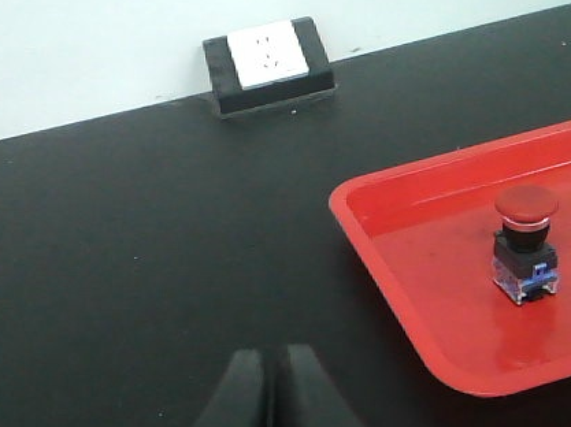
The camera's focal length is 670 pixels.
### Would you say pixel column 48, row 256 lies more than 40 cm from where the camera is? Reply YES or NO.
YES.

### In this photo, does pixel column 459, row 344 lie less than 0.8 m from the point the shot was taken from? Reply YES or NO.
YES.

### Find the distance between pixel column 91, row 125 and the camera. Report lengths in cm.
Approximately 86.3 cm.

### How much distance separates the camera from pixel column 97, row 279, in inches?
Approximately 22.7 in.

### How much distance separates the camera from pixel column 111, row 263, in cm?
Approximately 59.5 cm.

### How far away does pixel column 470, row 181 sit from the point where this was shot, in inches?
Approximately 23.5 in.

